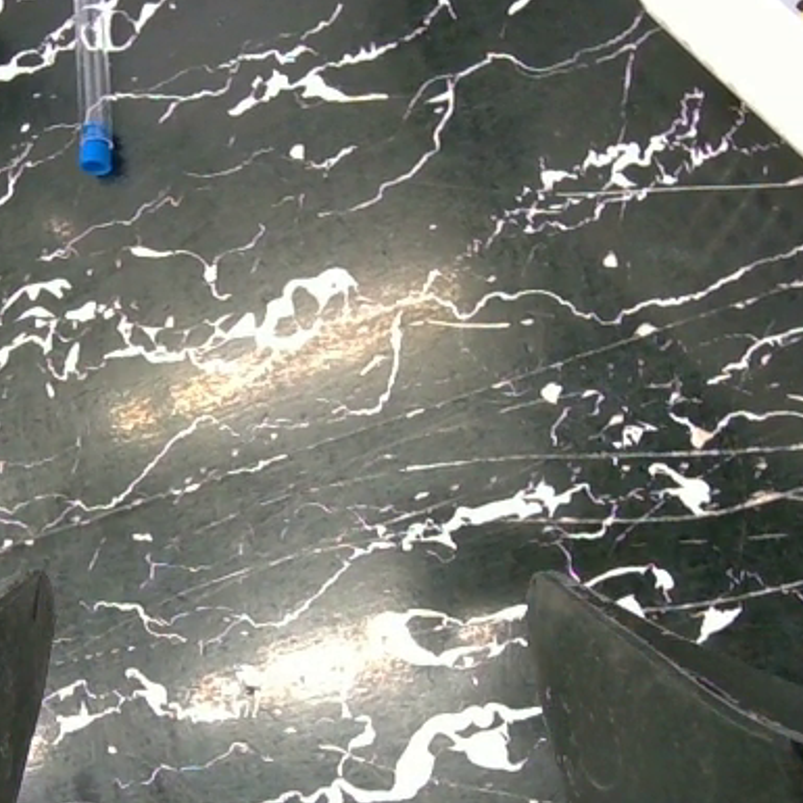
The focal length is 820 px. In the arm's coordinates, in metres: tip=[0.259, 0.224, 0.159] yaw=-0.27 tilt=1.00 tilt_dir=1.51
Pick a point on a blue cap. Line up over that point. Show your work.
Blue cap: at (94, 142)
Going straight down, the gripper lands at: (423, 578)
Gap right in the image ≈ -0.129 m
Gap up in the image ≈ 0.180 m
Image right, in the arm's axes = (cos(yaw), sin(yaw)) = (cos(-0.27), sin(-0.27)) = (0.964, -0.267)
Image up, in the arm's axes = (-sin(yaw), cos(yaw)) = (0.267, 0.964)
Move = gap right × image right + gap up × image up = -0.129 × (0.964, -0.267) + 0.180 × (0.267, 0.964) = (-0.076, 0.208) m
Goal = tip + move = (0.259, 0.224) + (-0.076, 0.208) = (0.183, 0.432) m
Distance to move = √((-0.076)² + 0.208²) = 0.221 m
Lined up before the move (within 0.02 m)? 0.221 ≥ 0.02, so no
